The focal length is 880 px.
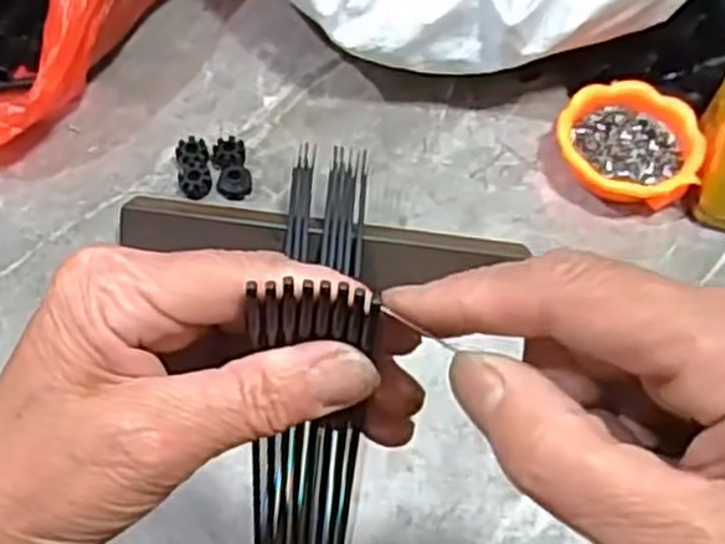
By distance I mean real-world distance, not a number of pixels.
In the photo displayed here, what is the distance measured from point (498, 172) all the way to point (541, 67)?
7.9 centimetres

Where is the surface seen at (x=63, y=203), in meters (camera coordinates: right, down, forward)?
(-0.175, -0.040, 0.494)

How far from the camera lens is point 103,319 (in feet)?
0.72

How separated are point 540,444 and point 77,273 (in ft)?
0.40

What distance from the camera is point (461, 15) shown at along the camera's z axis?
1.626 ft

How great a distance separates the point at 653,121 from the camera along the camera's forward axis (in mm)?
536

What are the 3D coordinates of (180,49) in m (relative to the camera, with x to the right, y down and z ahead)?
(-0.120, -0.145, 0.562)

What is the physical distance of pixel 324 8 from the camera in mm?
491

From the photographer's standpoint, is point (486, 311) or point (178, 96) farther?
point (178, 96)

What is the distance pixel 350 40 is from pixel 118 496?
0.35 metres

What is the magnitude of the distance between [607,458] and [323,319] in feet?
0.26

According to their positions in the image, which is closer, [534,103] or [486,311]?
[486,311]

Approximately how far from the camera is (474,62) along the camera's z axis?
1.686 ft

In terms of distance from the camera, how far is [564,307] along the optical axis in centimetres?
19.3

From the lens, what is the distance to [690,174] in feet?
1.67

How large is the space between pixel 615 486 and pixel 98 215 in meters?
0.38

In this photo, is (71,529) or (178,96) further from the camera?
(178,96)

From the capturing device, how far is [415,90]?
1.828ft

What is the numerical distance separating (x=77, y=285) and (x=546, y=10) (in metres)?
0.35

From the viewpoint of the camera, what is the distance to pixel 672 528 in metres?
0.18

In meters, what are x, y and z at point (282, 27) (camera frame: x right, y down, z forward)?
(-0.056, -0.162, 0.583)
